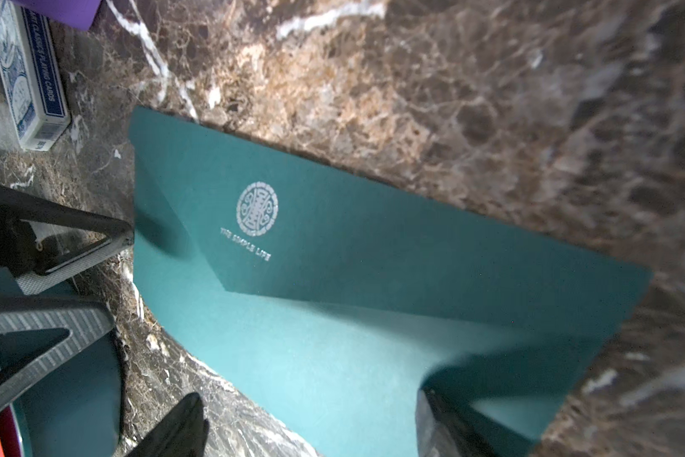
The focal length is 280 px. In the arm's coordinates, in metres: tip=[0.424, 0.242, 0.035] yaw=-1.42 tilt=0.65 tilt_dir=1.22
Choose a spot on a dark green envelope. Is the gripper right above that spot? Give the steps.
Dark green envelope: pixel (339, 290)
Spot straight below the gripper: (340, 370)
Offset right in the picture ≈ 0.000 m
Offset up in the picture ≈ 0.031 m
Picture right, in the arm's axes = (cos(yaw), sin(yaw)) = (cos(-1.42), sin(-1.42)) = (0.150, -0.989)
Picture up, in the arm's axes = (-sin(yaw), cos(yaw)) = (0.989, 0.150)
Move = offset right × picture right + offset up × picture up = 0.000 × (0.150, -0.989) + 0.031 × (0.989, 0.150) = (0.031, 0.005) m
Target = tip + move = (0.424, 0.242) + (0.031, 0.005) = (0.455, 0.247) m
Length of the move = √(0.031² + 0.005²) = 0.031 m
Lined up (within 0.02 m)? 0.031 ≥ 0.02, so no
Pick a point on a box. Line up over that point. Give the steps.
Box: pixel (19, 27)
Spot straight below the gripper: (340, 370)
Offset right in the picture ≈ -0.243 m
Offset up in the picture ≈ 0.171 m
Picture right, in the arm's axes = (cos(yaw), sin(yaw)) = (cos(-1.42), sin(-1.42)) = (0.150, -0.989)
Picture up, in the arm's axes = (-sin(yaw), cos(yaw)) = (0.989, 0.150)
Move = offset right × picture right + offset up × picture up = -0.243 × (0.150, -0.989) + 0.171 × (0.989, 0.150) = (0.133, 0.266) m
Target = tip + move = (0.424, 0.242) + (0.133, 0.266) = (0.557, 0.508) m
Length of the move = √(0.133² + 0.266²) = 0.297 m
Already lined up (within 0.02 m)? 0.297 ≥ 0.02, so no
